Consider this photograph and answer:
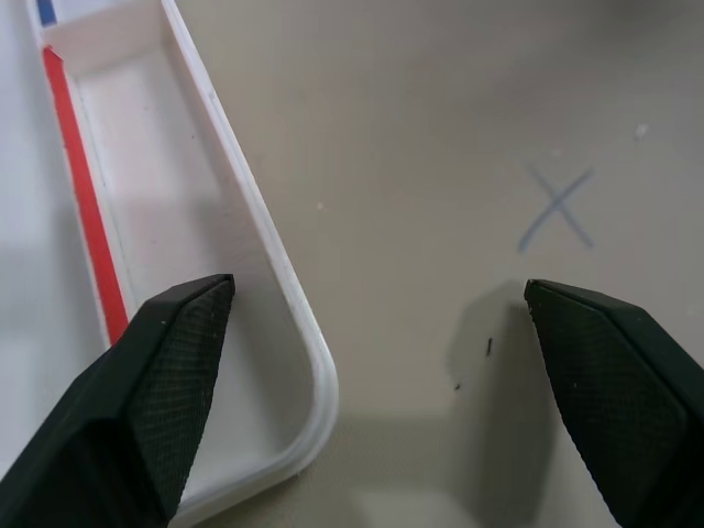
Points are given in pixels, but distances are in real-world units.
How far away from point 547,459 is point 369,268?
0.058m

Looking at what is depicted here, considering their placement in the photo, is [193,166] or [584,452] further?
[193,166]

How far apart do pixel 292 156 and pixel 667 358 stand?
97 millimetres

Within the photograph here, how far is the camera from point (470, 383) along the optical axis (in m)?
0.099

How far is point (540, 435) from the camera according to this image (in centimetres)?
9.3

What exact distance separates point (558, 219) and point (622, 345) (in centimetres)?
5.3

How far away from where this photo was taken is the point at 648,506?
64 millimetres

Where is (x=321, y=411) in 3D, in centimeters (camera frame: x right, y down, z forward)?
(-0.6, 3.0, 9.0)

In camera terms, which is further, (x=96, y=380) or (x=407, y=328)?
(x=407, y=328)

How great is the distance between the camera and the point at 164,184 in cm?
12.6

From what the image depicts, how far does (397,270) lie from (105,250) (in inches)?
3.15

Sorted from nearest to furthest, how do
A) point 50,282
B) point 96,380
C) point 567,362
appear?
point 96,380 → point 567,362 → point 50,282

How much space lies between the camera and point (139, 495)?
0.063 m

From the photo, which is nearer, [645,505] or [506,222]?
[645,505]

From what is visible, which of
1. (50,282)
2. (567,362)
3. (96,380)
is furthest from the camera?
(50,282)

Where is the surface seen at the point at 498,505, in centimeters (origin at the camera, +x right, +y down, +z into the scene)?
(3.0, 4.9, 8.8)

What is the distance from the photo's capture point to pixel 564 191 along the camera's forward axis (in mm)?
116

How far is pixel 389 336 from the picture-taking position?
103mm

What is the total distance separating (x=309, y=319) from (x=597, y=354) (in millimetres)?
56

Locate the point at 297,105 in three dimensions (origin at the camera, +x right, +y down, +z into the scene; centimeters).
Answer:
(-1.6, -4.8, 12.9)

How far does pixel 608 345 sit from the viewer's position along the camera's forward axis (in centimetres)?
7.2

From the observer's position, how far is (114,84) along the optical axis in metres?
0.138

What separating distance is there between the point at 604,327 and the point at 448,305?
0.038m
